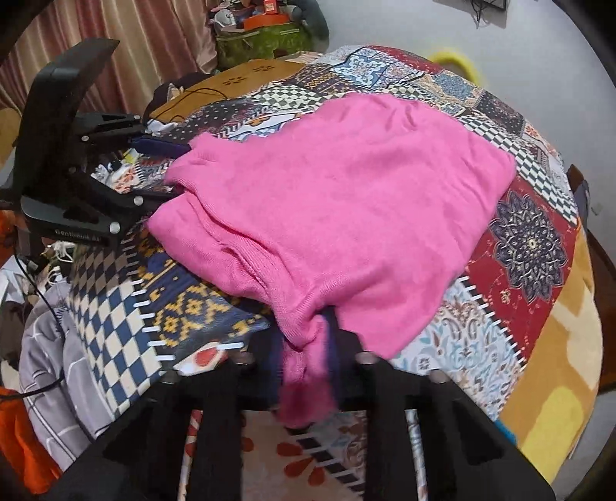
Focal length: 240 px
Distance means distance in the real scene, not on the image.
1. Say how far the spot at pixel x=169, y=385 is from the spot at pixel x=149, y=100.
Estimated: 171.3 cm.
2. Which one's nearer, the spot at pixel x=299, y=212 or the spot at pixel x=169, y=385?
The spot at pixel x=169, y=385, I think.
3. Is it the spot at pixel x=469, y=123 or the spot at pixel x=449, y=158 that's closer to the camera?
The spot at pixel x=449, y=158, I think.
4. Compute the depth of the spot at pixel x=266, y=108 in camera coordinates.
36.1 cm.
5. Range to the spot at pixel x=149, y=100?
Depth: 105.8 cm.
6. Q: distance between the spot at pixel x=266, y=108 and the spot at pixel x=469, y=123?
approx 34.0 cm
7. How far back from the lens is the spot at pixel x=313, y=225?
Estimated at 13.2 cm.
